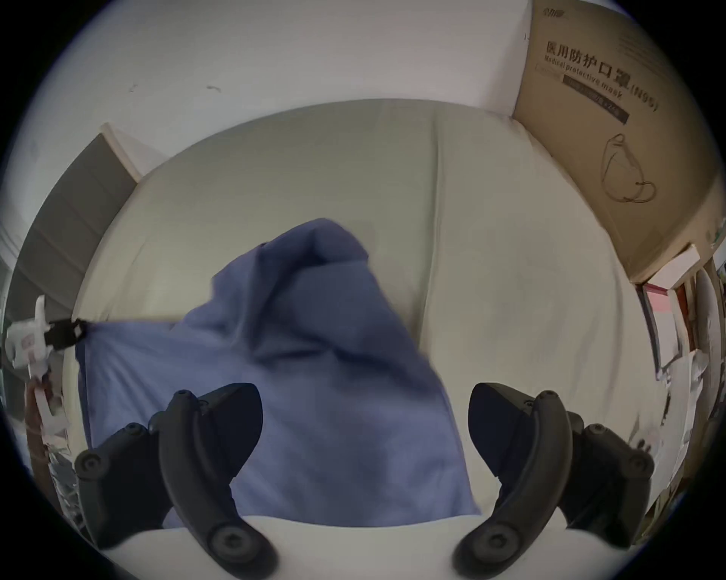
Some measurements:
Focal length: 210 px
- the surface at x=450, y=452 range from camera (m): 0.118
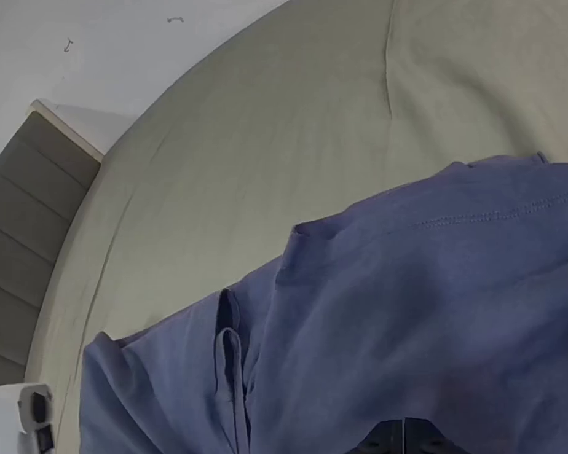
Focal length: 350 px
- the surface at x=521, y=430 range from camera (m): 0.098
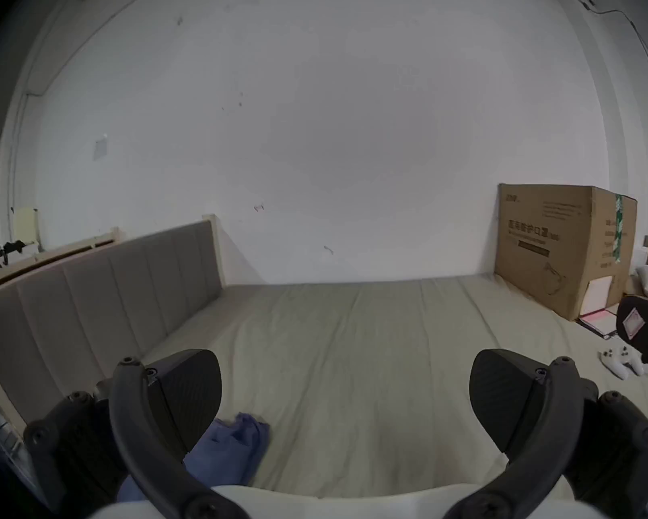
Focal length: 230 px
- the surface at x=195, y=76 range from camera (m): 0.896
